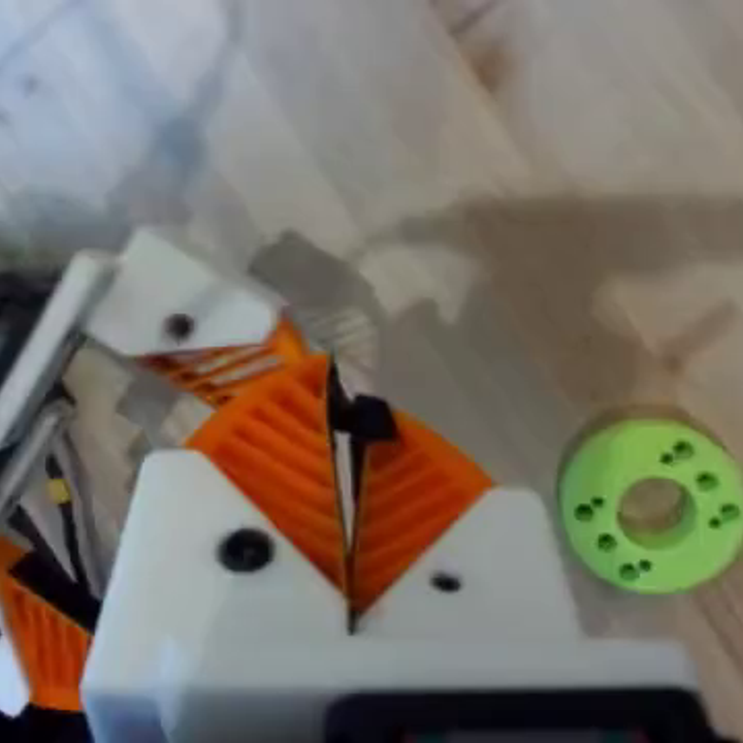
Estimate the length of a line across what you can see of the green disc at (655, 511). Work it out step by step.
True size ≈ 8.9 cm
Edge pixels: (655, 420), (655, 593)
Size in the image = 593 − 420 = 173 px
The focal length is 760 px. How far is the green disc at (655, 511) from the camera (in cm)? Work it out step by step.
Distance = focal length × true size ÷ size in the image = 760 × 8.9 ÷ 173 = 39.1 cm
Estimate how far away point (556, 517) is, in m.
0.403
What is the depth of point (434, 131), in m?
0.381
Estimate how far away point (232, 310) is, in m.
0.235
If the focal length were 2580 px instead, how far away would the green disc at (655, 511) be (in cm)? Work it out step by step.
Distance = focal length × true size ÷ size in the image = 2580 × 8.9 ÷ 173 = 132.7 cm
